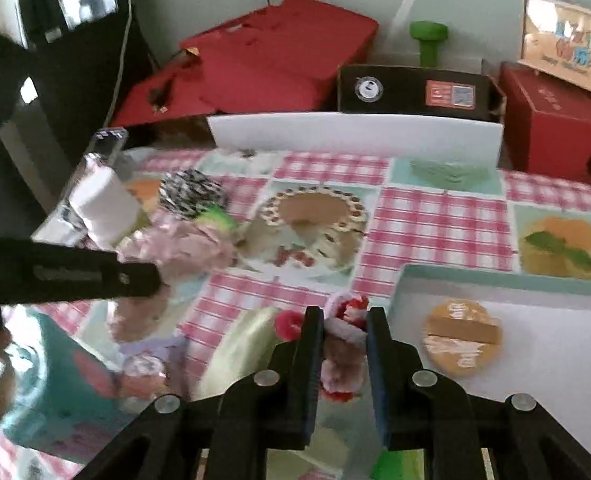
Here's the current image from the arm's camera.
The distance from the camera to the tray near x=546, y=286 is 6.6 in.
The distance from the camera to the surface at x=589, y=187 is 9.4 in.
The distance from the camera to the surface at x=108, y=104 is 23.1 in.
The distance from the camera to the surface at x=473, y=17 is 16.7 in.
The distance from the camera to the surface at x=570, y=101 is 11.8 in.
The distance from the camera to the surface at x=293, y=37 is 16.4 in.
